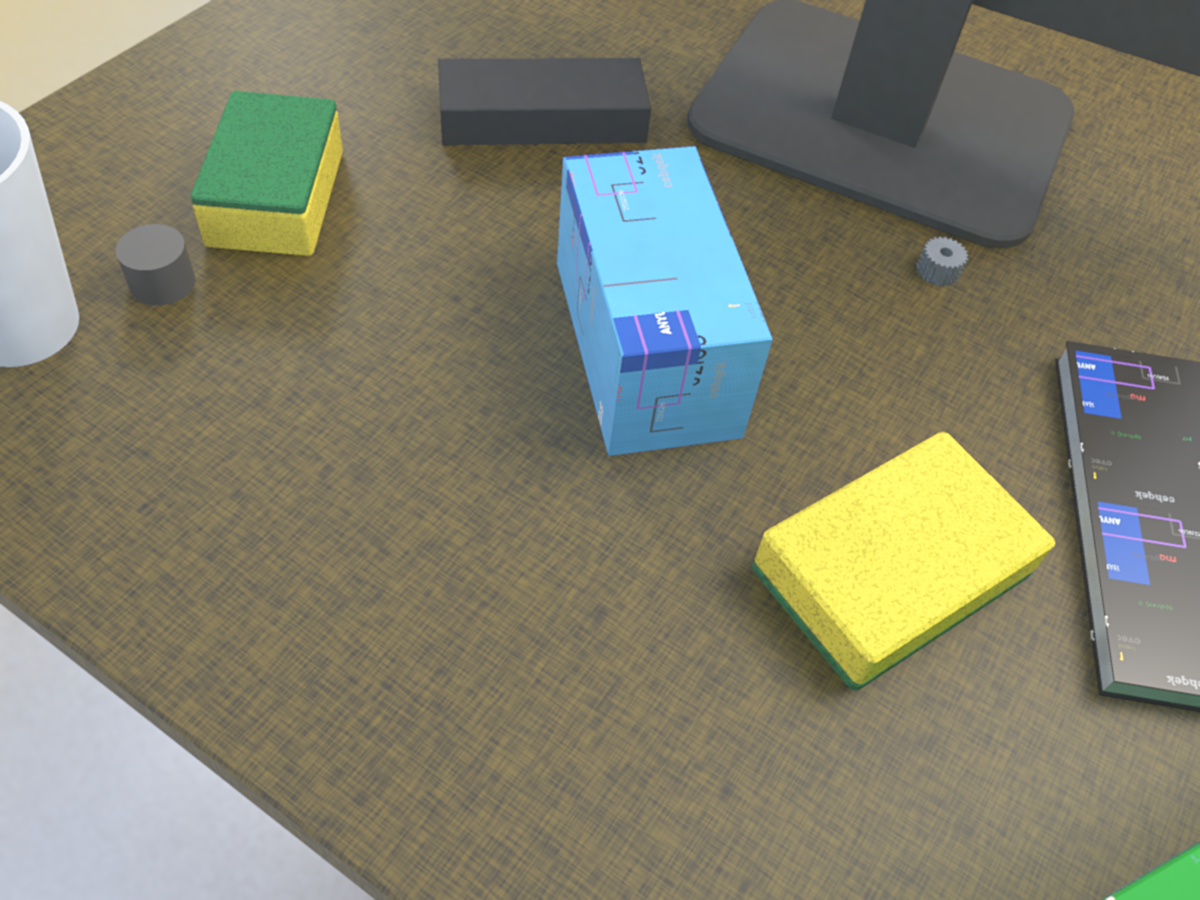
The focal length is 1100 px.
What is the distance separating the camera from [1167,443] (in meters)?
0.547

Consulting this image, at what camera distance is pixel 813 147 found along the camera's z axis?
0.671 metres

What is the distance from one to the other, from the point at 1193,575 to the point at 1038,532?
0.079m

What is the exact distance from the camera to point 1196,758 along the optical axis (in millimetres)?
466

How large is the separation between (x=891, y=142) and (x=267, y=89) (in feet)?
1.266

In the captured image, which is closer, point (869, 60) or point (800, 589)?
point (800, 589)

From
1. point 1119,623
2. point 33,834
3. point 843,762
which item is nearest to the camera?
point 843,762

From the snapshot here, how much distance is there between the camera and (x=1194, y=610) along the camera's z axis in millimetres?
492

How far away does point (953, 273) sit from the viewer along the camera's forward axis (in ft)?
2.020

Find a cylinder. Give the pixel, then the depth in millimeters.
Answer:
(155,264), 553 millimeters

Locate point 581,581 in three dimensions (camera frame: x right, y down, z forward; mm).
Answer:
(-8, 59, 494)

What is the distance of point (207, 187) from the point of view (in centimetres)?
57.3

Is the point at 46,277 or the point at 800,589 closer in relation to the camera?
the point at 800,589

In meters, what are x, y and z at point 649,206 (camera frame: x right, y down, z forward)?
(0.024, -0.118, 0.533)

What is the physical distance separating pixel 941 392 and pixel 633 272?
0.185 m

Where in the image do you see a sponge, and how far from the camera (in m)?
[268,173], 0.583 m

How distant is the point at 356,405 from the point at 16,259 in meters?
0.162

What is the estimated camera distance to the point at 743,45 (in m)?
0.728

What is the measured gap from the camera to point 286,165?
23.14 inches
